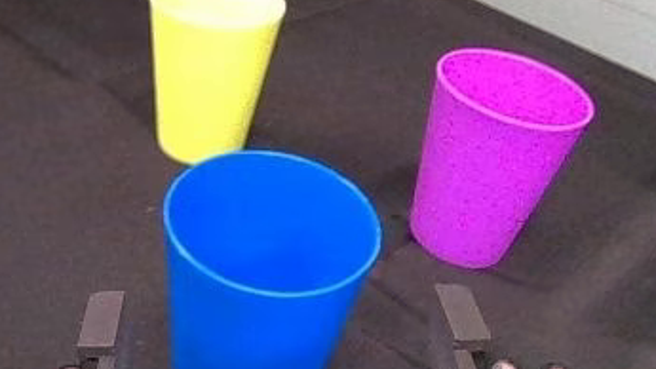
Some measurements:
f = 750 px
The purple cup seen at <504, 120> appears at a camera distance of 28 cm.
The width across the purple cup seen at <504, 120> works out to 5 cm.
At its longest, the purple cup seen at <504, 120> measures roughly 9 cm.
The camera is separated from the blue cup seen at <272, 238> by 26 cm.
